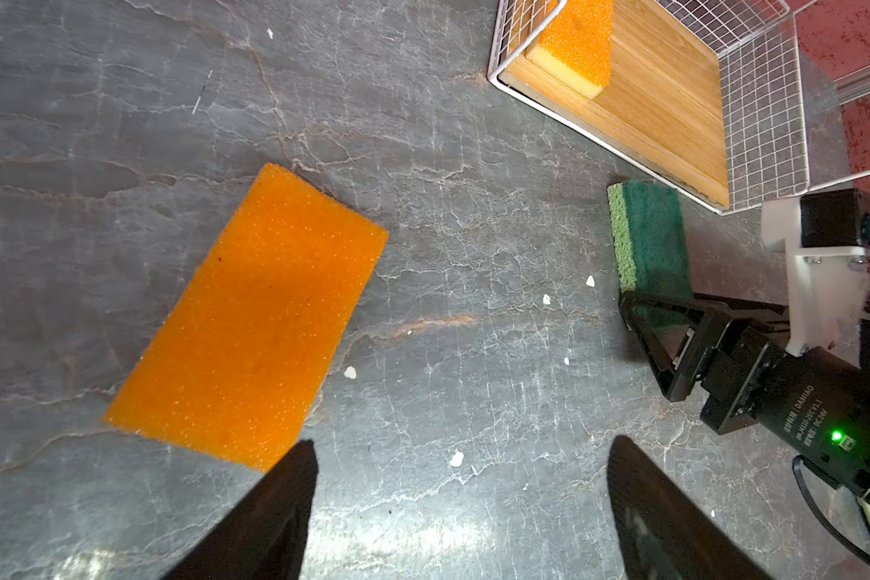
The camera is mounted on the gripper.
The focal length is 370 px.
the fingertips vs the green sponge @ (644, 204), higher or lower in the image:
lower
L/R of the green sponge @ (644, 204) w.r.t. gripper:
right
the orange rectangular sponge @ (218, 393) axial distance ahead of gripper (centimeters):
5
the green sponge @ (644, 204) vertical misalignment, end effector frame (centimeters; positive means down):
2
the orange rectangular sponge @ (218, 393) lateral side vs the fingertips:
left
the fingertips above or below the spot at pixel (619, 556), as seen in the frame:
above
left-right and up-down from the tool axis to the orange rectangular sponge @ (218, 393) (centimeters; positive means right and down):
[-10, 3]
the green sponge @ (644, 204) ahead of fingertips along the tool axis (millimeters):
231
